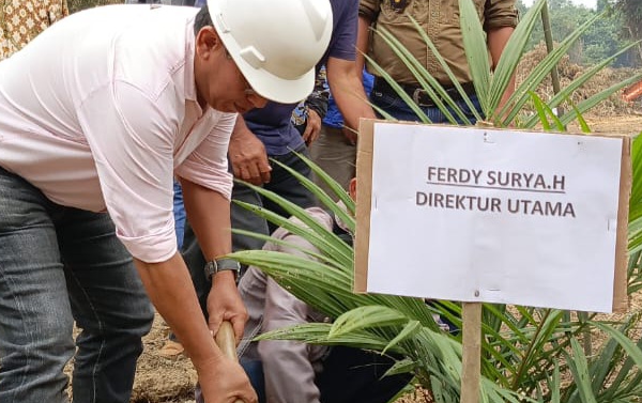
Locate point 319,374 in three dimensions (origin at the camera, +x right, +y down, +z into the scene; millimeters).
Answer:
(-2, 472, 2611)

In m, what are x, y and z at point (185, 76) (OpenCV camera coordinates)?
(-0.28, -0.26, 1.97)

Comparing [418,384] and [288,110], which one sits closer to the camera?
[418,384]

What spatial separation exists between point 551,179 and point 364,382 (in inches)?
49.0

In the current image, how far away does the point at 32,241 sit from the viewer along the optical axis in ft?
7.17

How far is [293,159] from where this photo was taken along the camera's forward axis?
3.35 meters

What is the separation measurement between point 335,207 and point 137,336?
86 cm

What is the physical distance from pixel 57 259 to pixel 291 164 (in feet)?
4.15

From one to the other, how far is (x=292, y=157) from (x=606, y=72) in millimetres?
21586

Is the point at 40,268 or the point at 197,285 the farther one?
the point at 197,285

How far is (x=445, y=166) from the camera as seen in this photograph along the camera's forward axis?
1.59 metres

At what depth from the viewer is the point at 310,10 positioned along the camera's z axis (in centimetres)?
185

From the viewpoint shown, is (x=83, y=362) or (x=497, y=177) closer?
(x=497, y=177)

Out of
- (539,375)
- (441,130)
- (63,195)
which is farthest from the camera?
(63,195)

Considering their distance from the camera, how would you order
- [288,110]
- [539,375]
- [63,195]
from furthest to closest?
[288,110] > [63,195] > [539,375]

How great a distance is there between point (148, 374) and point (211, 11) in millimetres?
2183

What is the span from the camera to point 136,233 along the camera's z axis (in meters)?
1.92

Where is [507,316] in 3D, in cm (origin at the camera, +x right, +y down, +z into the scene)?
(38, 23, 190)

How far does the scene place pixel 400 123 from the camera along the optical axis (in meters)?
1.61

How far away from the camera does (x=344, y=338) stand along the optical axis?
1716 mm

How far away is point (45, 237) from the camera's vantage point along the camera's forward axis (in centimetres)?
222

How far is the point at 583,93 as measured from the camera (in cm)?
1846

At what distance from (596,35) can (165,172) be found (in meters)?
49.0
